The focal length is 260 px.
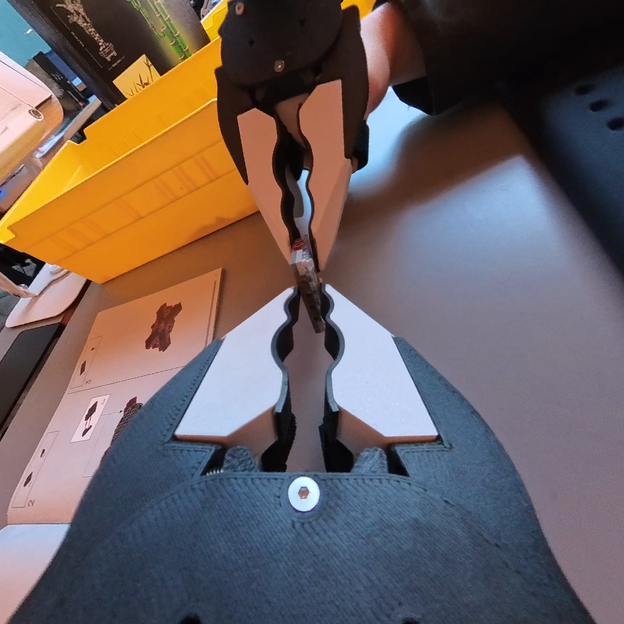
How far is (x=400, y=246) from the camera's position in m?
0.19

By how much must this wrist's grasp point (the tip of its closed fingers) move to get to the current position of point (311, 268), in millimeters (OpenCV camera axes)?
(0, -9, -12)

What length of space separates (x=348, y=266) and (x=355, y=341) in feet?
0.38

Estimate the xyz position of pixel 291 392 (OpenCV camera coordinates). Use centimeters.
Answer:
(-1.3, 5.2, 16.9)

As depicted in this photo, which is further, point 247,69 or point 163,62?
point 163,62

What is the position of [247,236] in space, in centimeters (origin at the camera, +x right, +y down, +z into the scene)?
(-6.7, -7.8, 27.1)

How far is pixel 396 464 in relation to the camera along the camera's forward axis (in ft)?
0.20

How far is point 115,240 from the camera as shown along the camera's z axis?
28.5 centimetres

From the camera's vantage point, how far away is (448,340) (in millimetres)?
148

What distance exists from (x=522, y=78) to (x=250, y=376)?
307 mm

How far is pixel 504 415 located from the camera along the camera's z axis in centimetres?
12.2

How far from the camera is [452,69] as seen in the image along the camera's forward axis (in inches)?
7.95

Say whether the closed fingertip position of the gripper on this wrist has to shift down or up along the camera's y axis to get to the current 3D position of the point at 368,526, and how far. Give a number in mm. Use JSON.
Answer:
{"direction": "down", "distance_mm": 52}

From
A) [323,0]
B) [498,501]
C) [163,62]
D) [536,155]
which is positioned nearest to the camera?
[498,501]

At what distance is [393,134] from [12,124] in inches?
17.24

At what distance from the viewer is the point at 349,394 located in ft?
0.24

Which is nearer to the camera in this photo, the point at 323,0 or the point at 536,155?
the point at 323,0

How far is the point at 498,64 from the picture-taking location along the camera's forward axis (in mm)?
202

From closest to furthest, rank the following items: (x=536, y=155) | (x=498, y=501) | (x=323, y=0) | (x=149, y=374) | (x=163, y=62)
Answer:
1. (x=498, y=501)
2. (x=323, y=0)
3. (x=536, y=155)
4. (x=149, y=374)
5. (x=163, y=62)

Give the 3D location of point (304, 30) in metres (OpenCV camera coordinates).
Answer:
(-0.004, -0.150, 0.140)

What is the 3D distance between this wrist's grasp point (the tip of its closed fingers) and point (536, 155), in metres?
0.19

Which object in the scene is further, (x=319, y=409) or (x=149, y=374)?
(x=149, y=374)

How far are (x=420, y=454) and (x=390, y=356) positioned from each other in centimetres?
3.2

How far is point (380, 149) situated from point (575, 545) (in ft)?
0.97

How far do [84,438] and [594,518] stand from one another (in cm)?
31.6

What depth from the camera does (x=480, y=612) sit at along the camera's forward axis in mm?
38

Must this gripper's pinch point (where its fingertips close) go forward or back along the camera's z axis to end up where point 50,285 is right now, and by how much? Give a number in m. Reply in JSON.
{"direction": "forward", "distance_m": 0.244}
